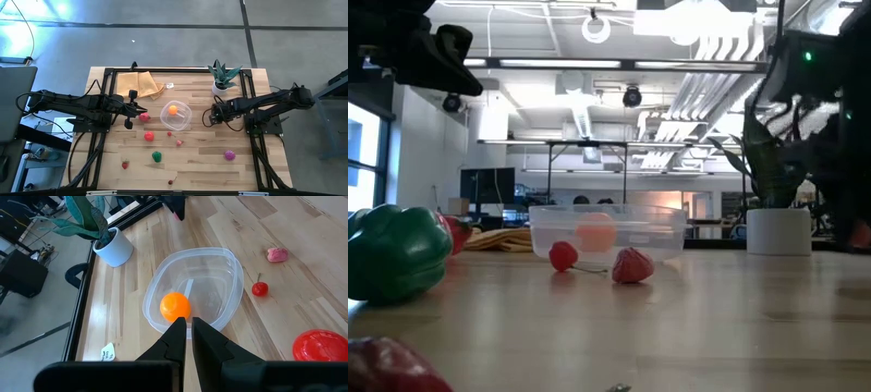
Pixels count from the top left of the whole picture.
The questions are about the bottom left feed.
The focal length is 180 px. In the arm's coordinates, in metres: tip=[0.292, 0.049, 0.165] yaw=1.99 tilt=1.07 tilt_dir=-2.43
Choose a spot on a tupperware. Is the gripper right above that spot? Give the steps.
Tupperware: at (228, 256)
Spot straight below the gripper: (243, 379)
Offset right in the image ≈ 0.022 m, ignoring height (the point only appears left of the landing spot because of the viewpoint)
Offset up in the image ≈ 0.224 m
Image right, in the arm's axes = (cos(yaw), sin(yaw)) = (cos(1.99), sin(1.99)) = (-0.407, 0.913)
Image up, in the arm's axes = (-sin(yaw), cos(yaw)) = (-0.913, -0.407)
Move = offset right × image right + offset up × image up = 0.022 × (-0.407, 0.913) + 0.224 × (-0.913, -0.407) = (-0.213, -0.071) m
New position = tip + move = (0.292, 0.049) + (-0.213, -0.071) = (0.079, -0.022) m
Length of the move = √((-0.213)² + (-0.071)²) = 0.225 m
Lined up (within 0.02 m)? 0.225 ≥ 0.02, so no
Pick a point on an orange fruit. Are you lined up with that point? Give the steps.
Orange fruit: at (175, 306)
Spot straight below the gripper: (243, 379)
Offset right in the image ≈ -0.078 m
Offset up in the image ≈ 0.112 m
Image right, in the arm's axes = (cos(yaw), sin(yaw)) = (cos(1.99), sin(1.99)) = (-0.407, 0.913)
Image up, in the arm's axes = (-sin(yaw), cos(yaw)) = (-0.913, -0.407)
Move = offset right × image right + offset up × image up = -0.078 × (-0.407, 0.913) + 0.112 × (-0.913, -0.407) = (-0.071, -0.117) m
New position = tip + move = (0.292, 0.049) + (-0.071, -0.117) = (0.221, -0.068) m
Length of the move = √((-0.071)² + (-0.117)²) = 0.137 m
Lined up (within 0.02 m)? 0.137 ≥ 0.02, so no
